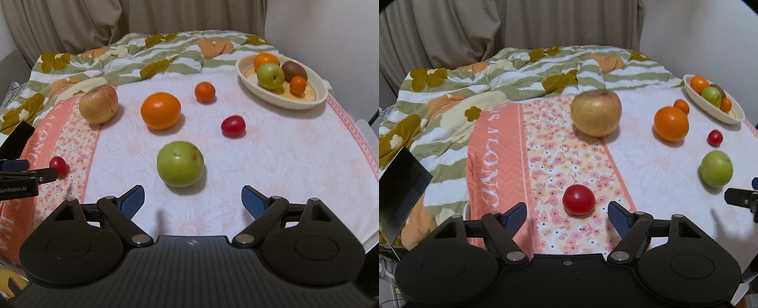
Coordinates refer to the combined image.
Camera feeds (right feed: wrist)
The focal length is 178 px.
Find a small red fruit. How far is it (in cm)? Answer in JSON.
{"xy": [578, 199], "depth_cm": 17.2}
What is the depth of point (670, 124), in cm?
22.1
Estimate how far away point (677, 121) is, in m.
0.220
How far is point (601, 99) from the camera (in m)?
0.214
